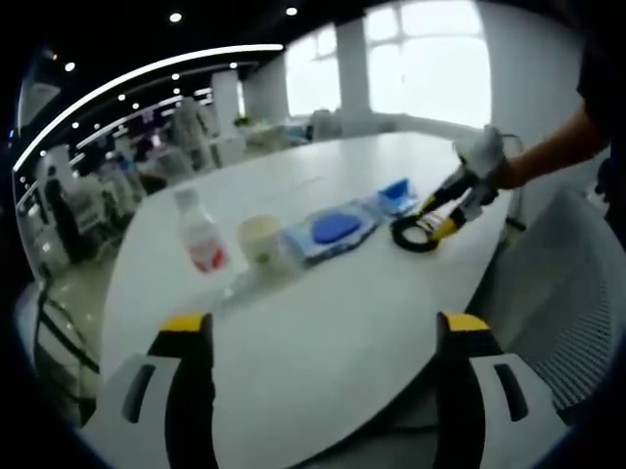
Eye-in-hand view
Relative to the camera, the surface at x=490, y=248 sits at a depth of 32.5 cm.
From where the picture was taken, the surface at x=355, y=83 is about 257.1 cm away.
The surface at x=463, y=206 sits 27.2 cm from the camera.
